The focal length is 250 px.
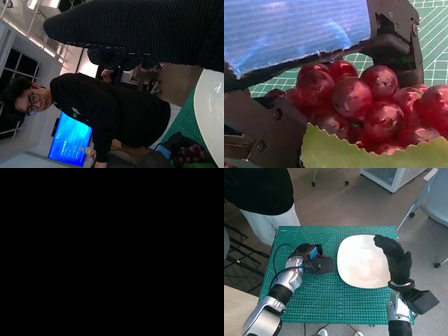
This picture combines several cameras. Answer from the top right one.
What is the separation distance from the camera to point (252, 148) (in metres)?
0.078

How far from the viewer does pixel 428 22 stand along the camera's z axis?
228 mm

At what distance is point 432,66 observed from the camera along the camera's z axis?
7.28 inches

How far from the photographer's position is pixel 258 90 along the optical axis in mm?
231

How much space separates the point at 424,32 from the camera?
0.219 meters
